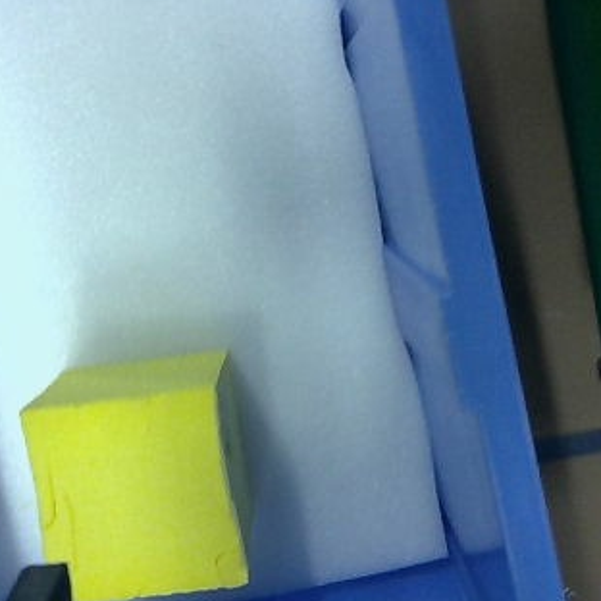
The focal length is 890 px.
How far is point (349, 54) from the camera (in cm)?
30.7
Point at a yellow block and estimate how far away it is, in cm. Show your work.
Position in the image: (139, 476)
Edges: (37, 492), (230, 469)
Size in pixels = √((230 − 37)² + (492 − 469)²) = 194 px
Actual size ≈ 5.7 cm
Distance = focal length × actual size ÷ size in pixels = 890 × 5.7 ÷ 194 = 26.1 cm
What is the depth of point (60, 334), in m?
0.318
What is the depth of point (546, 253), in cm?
34.6
